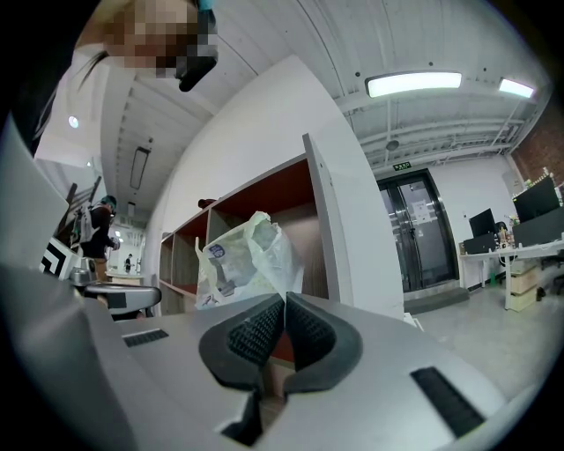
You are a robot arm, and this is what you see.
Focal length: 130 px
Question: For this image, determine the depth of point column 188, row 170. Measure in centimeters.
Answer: 100.0

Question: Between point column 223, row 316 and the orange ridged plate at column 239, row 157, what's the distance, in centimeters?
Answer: Can't see any orange ridged plate.

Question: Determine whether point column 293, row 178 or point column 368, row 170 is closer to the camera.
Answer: point column 293, row 178

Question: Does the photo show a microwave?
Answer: No.

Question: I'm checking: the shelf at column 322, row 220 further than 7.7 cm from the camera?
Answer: Yes.

